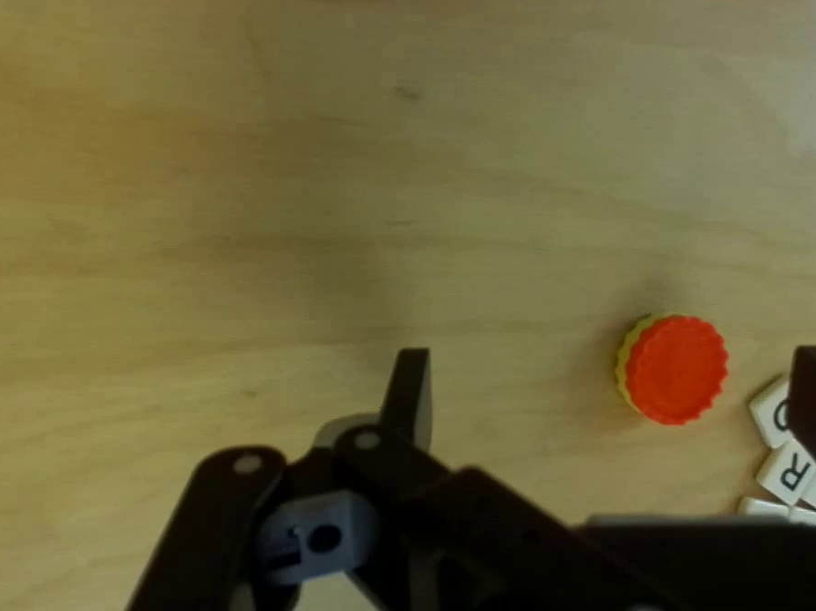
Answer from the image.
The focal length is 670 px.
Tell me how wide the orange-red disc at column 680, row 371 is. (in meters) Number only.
0.034
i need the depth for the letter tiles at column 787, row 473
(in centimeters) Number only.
22.2
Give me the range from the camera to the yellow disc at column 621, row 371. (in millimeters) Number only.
191
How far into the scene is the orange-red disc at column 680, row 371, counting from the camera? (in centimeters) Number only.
19.0
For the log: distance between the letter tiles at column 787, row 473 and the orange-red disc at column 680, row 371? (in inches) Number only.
2.6
